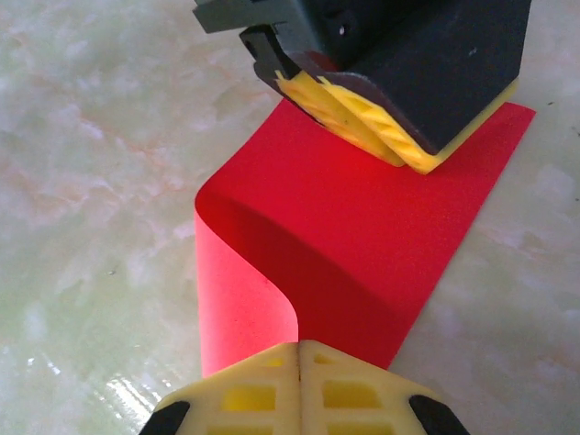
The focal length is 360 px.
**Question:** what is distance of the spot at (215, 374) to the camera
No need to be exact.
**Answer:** 7 cm

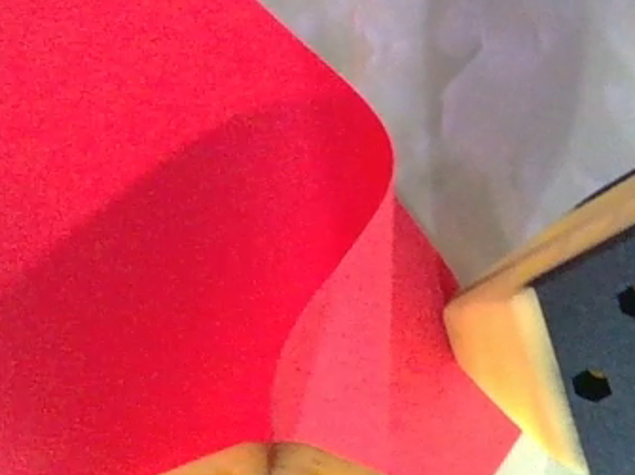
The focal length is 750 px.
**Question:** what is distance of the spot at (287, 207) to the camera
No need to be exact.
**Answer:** 15 cm

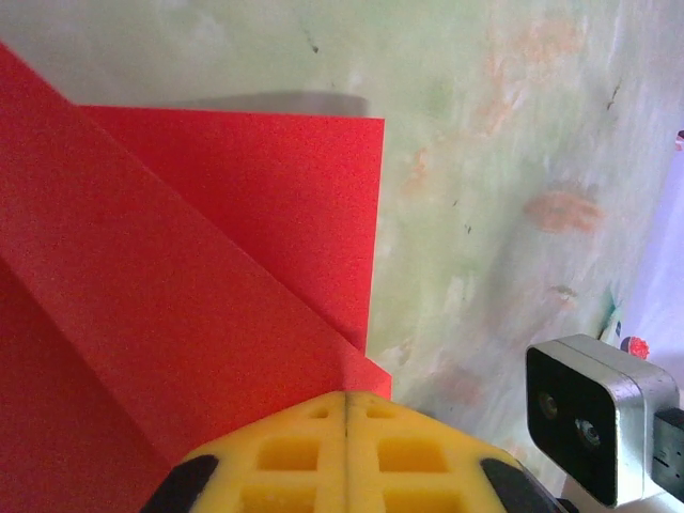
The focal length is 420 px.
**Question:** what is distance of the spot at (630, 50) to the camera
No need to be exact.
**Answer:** 26 cm

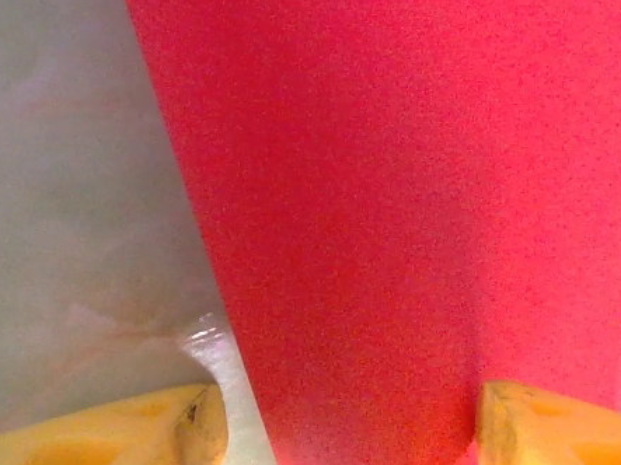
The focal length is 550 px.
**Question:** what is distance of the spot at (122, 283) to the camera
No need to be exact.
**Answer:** 8 cm

